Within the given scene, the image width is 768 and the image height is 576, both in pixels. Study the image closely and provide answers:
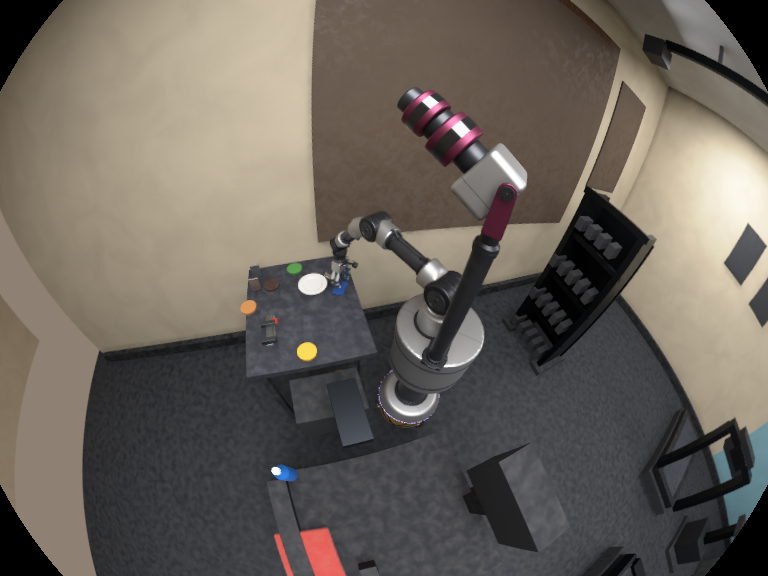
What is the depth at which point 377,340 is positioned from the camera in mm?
2084

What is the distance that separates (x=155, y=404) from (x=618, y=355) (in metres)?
4.644

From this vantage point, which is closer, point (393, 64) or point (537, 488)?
point (537, 488)

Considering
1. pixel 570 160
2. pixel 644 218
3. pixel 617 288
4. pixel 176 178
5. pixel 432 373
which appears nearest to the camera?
pixel 432 373

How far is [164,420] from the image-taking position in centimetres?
131.3

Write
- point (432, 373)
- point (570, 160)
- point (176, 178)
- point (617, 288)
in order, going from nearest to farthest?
point (432, 373) → point (176, 178) → point (617, 288) → point (570, 160)

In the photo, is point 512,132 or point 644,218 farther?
point 644,218

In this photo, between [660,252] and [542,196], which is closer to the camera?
[542,196]

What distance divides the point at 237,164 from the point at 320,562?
1.821m

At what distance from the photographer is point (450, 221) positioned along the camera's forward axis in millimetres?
1739

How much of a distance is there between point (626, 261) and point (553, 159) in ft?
3.215

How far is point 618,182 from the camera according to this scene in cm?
202.2

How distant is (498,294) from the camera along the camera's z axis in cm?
258.2

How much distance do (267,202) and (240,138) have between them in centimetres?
38.7

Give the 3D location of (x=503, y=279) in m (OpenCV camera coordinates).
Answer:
(1.280, -0.091, 2.586)

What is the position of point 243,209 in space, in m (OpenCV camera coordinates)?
(-0.759, -0.424, 1.220)

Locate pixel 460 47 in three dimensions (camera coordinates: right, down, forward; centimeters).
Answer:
(38.5, -121.0, 86.9)

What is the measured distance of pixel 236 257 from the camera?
1413mm

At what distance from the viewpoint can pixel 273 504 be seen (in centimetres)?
74.9

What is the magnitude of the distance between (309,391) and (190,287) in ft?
3.753

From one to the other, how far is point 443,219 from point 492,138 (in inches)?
25.54

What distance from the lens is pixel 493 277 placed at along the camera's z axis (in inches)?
97.92

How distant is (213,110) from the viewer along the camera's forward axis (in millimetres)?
798
